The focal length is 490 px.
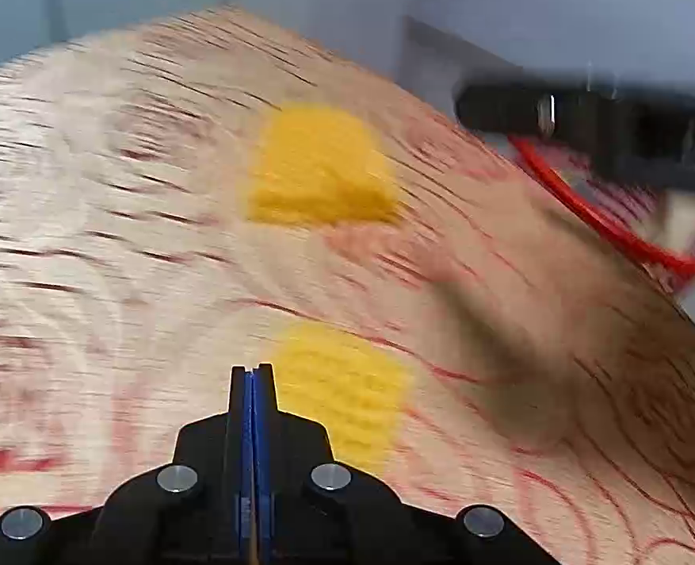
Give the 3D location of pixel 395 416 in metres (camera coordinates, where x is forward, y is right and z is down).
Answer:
(0.158, 0.017, 0.044)

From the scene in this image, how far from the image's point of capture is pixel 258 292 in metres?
0.184

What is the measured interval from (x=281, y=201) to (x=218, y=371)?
8.2cm

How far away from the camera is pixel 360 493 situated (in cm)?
7.9

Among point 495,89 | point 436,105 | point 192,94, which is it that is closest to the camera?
point 495,89

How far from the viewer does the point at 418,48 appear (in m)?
2.143

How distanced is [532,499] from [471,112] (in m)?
0.123

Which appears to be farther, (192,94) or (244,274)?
(192,94)

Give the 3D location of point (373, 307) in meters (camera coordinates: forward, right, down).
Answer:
(0.187, 0.010, 0.009)

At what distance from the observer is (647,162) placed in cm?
8.6

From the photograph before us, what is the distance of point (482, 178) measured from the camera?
0.257m

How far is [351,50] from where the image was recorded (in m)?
0.979

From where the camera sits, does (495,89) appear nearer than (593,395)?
Yes

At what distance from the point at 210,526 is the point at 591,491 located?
138mm

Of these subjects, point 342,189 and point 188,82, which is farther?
point 188,82

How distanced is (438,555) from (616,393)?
0.141m

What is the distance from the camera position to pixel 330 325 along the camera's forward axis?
0.178m

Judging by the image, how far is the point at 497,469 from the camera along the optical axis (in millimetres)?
150

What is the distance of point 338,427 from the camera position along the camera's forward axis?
0.499 feet

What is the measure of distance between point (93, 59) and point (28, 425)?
298mm

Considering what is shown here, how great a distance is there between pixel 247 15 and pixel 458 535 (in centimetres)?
44.0

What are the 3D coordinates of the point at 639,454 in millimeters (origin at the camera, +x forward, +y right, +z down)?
(158, 118, 66)

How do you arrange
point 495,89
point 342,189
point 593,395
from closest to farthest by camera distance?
1. point 495,89
2. point 593,395
3. point 342,189
